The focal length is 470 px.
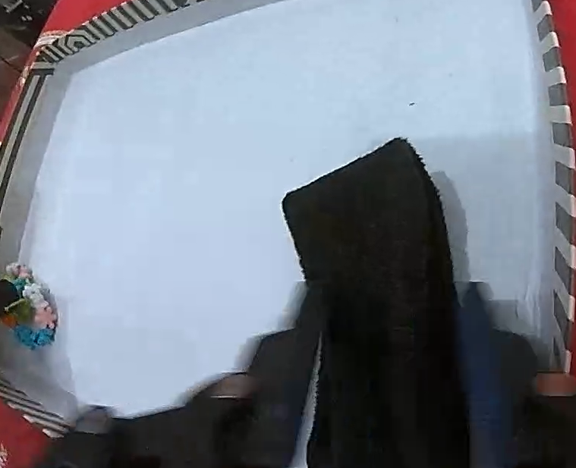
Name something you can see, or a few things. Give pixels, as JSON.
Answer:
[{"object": "black fabric band", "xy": [388, 323]}]

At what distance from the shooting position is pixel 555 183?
0.113 m

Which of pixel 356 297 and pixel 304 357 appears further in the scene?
pixel 356 297

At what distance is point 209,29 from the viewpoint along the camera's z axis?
245mm

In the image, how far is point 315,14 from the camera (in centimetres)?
20.5

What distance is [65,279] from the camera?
25.4cm

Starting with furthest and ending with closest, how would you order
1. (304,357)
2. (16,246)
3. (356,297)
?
1. (16,246)
2. (356,297)
3. (304,357)

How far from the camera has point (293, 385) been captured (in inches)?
3.40

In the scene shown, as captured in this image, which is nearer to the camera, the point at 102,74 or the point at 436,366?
the point at 436,366

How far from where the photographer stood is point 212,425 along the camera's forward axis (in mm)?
76

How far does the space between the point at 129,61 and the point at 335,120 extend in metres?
0.174

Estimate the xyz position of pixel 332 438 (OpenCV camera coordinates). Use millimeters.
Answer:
(10, 57, 121)

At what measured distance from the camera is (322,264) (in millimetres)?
137

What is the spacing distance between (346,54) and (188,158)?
8.9cm

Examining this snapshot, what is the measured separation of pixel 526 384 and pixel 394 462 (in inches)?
1.79

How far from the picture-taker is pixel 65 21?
376mm

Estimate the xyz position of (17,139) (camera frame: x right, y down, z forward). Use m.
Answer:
(-0.199, -0.059, 0.293)

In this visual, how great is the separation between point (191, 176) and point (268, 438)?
158 millimetres
